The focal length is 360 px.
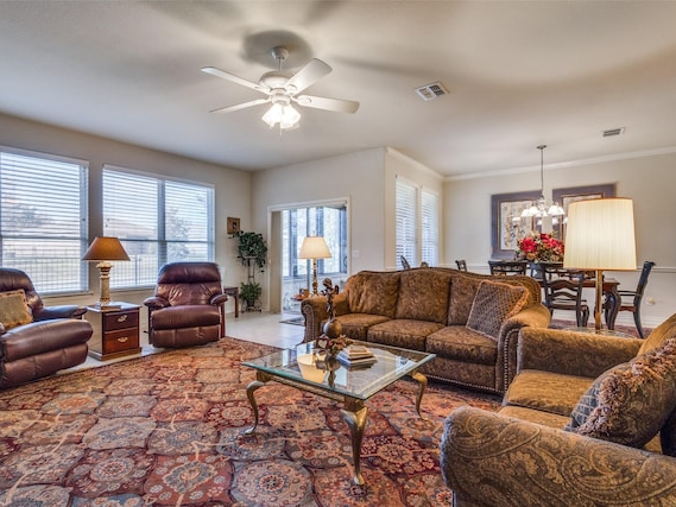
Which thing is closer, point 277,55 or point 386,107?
point 277,55

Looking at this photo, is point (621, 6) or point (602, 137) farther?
point (602, 137)

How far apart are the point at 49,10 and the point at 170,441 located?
2.79 m

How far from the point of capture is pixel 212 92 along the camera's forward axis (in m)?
3.45

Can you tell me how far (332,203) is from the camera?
572cm

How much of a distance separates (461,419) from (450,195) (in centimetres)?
662

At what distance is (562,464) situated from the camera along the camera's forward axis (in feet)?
3.00

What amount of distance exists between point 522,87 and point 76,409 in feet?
14.7

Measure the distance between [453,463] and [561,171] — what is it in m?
6.38

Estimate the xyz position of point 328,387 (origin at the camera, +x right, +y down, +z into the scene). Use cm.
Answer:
(-5, 71, 191)

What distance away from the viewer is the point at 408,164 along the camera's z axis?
589 cm

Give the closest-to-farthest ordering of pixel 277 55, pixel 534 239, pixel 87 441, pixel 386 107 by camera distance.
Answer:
pixel 87 441 < pixel 277 55 < pixel 386 107 < pixel 534 239

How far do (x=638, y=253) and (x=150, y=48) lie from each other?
6778mm

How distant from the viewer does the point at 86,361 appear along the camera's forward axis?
3.70 meters

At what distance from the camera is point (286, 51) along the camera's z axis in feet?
8.98

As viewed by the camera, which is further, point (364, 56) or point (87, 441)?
point (364, 56)

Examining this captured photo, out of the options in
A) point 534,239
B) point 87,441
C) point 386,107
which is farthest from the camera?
point 534,239

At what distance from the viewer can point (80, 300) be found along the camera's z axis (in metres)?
4.62

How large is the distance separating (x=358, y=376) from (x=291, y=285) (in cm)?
476

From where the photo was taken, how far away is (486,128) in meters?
4.47

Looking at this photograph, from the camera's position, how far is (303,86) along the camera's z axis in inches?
103

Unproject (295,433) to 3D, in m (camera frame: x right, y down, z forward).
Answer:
(-0.26, 1.10, 2.21)

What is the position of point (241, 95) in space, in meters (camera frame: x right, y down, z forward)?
(-0.93, -1.53, 3.51)
